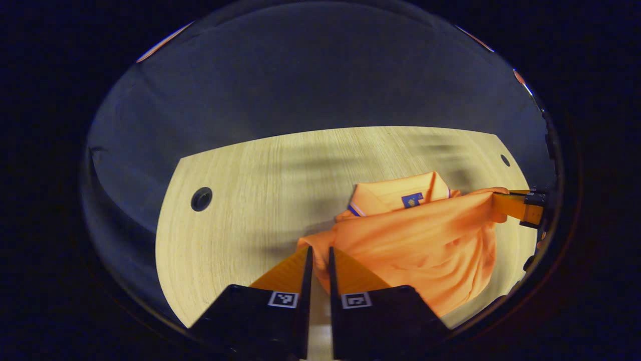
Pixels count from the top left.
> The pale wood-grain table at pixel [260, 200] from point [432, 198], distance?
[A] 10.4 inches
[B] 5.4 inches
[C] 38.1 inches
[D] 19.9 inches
[A] 10.4 inches
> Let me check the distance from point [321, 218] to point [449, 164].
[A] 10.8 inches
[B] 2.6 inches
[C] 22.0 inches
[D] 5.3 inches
[A] 10.8 inches
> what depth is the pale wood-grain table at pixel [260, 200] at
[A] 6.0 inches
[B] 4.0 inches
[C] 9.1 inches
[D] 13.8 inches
[C] 9.1 inches
